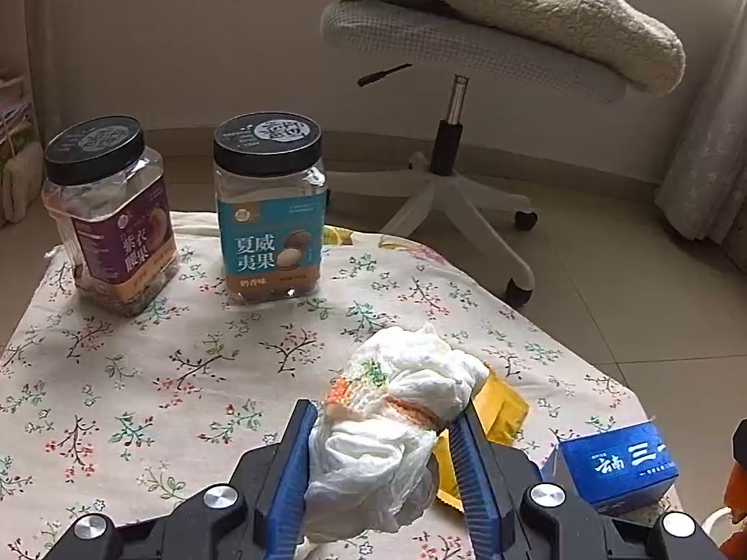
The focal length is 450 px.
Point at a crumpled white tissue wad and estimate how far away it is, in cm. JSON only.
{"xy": [394, 438], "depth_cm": 9.6}
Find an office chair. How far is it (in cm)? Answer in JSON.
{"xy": [465, 43], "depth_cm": 51.7}
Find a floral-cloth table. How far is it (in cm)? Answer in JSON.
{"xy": [141, 403], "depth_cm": 31.9}
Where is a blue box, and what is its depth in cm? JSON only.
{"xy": [621, 464], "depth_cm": 29.1}
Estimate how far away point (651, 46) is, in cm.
48.1
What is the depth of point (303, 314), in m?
0.41
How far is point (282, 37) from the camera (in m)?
1.02
